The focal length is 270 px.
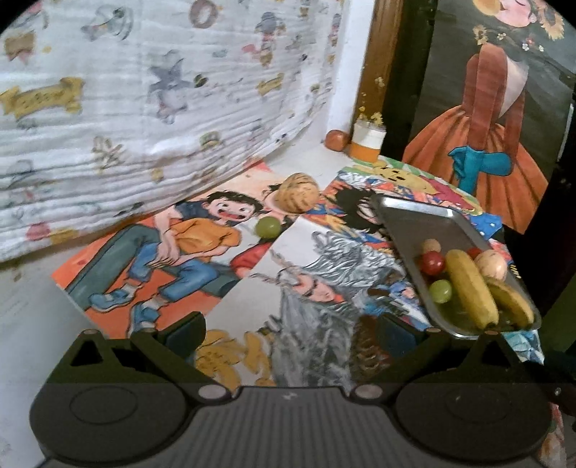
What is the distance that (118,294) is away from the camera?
184 millimetres

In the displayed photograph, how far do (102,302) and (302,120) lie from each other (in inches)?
18.07

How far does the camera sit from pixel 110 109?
15.7cm

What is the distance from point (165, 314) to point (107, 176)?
0.128 meters

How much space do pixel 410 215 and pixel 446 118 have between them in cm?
60.3

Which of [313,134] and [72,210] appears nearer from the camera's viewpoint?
[72,210]

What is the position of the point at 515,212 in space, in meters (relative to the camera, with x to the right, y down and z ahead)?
(0.852, -0.139, 0.735)

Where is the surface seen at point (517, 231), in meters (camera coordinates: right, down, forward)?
(0.889, -0.070, 0.760)

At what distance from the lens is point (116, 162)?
185mm

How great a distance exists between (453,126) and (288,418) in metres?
0.993

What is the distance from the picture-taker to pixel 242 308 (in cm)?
19.9

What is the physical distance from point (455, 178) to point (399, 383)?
0.982 m

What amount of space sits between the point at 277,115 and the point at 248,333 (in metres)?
0.374

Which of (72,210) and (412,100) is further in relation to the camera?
(412,100)

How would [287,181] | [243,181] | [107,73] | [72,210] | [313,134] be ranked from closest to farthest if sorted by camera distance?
1. [107,73]
2. [72,210]
3. [287,181]
4. [243,181]
5. [313,134]

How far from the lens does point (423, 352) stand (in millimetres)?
76

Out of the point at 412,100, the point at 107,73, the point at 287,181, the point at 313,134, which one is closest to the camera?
the point at 107,73

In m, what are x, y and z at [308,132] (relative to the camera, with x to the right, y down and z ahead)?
(0.046, -0.289, 0.617)

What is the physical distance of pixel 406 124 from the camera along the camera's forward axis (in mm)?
804

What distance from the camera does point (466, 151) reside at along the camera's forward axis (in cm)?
74.1

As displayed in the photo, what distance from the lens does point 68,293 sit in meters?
0.165

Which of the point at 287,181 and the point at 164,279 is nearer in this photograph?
the point at 164,279

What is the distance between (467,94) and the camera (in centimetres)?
64.2
